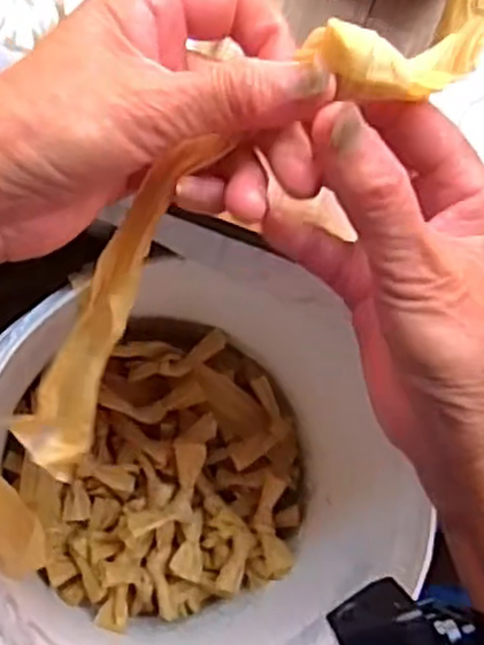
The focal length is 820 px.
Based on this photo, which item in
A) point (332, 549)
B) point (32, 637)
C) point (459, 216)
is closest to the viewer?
point (459, 216)

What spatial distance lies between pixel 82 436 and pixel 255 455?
0.343 metres

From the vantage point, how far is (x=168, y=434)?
2.018 ft

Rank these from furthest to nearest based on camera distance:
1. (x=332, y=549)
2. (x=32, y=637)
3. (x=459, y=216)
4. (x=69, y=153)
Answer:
(x=332, y=549) → (x=32, y=637) → (x=459, y=216) → (x=69, y=153)

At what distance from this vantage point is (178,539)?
0.601 m

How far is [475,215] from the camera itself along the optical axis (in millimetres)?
266

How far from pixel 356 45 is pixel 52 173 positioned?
3.72 inches

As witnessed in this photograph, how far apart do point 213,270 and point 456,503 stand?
18.76 inches

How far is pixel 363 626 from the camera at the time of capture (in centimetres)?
27.8

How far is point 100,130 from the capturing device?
0.224 meters

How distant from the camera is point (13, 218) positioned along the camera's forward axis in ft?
0.759

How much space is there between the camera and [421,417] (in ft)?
0.864

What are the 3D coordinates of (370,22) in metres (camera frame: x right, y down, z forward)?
(0.055, -0.131, 0.367)

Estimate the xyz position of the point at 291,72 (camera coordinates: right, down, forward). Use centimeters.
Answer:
(1.4, -7.3, 24.1)

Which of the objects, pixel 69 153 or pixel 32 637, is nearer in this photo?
pixel 69 153

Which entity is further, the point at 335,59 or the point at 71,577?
the point at 71,577

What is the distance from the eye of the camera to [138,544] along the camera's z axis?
0.599 meters

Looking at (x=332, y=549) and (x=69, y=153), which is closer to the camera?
(x=69, y=153)

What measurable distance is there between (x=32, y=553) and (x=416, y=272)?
0.334 meters

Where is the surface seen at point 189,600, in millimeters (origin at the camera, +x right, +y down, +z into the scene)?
(-41, 211, 617)

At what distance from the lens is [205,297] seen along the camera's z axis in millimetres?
727

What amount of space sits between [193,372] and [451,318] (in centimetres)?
37.9

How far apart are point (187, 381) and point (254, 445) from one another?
0.226 feet
